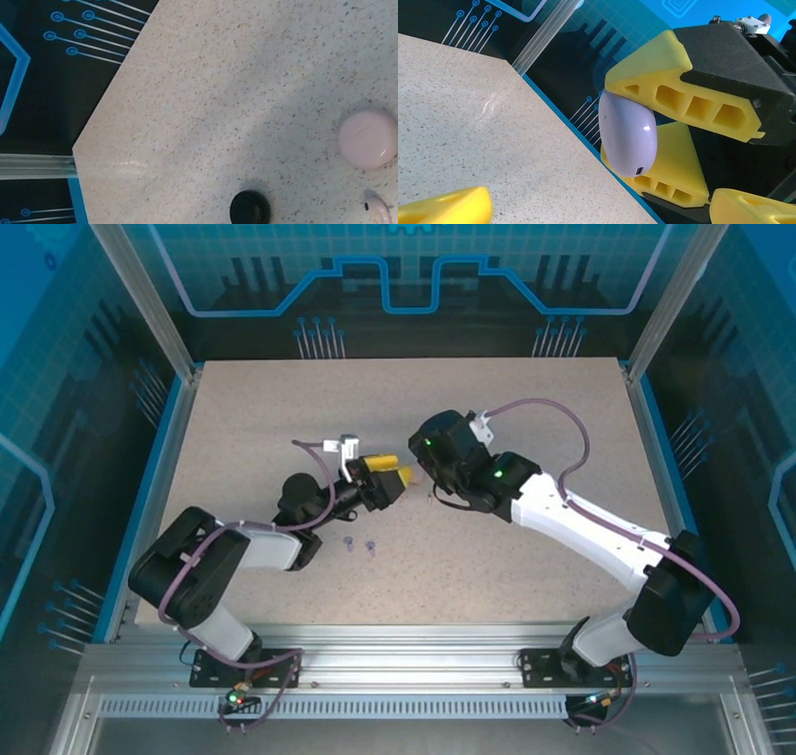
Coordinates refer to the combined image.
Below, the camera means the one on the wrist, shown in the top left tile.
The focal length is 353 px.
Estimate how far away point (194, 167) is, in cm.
46.2
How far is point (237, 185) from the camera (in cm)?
40.5
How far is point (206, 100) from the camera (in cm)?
44.9
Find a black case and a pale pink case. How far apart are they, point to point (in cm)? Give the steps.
Black case: at (249, 212), depth ≈ 36.6 cm
Pale pink case: at (370, 137), depth ≈ 27.5 cm
Difference in the image plane ≈ 11.3 cm
Depth difference = 36.6 - 27.5 = 9.1 cm
Straight-line distance = sqrt(difference in the image plane^2 + depth difference^2) = sqrt(11.3^2 + 9.1^2) = 14.5 cm
